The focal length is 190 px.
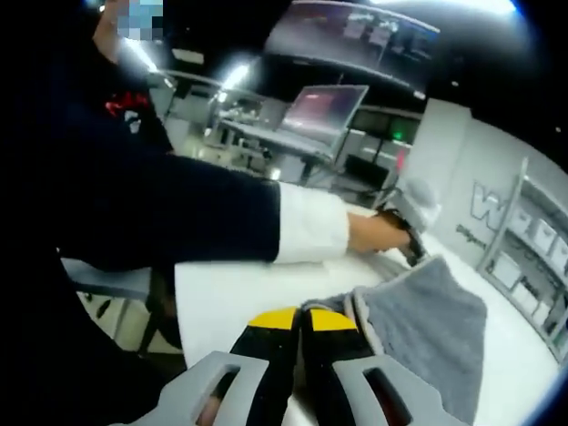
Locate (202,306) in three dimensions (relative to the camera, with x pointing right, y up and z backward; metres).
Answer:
(-0.061, -0.068, -0.122)

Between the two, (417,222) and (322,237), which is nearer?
(322,237)

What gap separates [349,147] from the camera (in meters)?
4.122

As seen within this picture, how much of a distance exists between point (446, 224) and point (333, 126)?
2.514 meters

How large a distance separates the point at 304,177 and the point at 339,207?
54.1 cm

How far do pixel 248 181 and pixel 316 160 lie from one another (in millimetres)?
368

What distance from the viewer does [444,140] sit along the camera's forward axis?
1831 millimetres

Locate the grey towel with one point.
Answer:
(428,322)

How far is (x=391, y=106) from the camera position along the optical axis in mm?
3134

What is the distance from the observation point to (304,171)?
2.346 feet

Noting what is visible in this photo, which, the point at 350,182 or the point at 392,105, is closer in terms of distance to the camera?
the point at 350,182

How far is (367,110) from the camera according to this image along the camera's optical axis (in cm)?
373.1

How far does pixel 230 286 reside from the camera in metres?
0.153

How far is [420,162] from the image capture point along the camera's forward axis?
2155mm

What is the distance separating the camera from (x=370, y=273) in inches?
10.12

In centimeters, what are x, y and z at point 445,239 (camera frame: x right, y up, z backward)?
(215.3, -34.1, -190.9)

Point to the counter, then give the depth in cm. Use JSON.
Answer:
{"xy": [220, 302], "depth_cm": 13.3}

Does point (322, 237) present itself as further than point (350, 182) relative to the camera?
No

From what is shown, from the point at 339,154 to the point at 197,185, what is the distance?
4628 millimetres
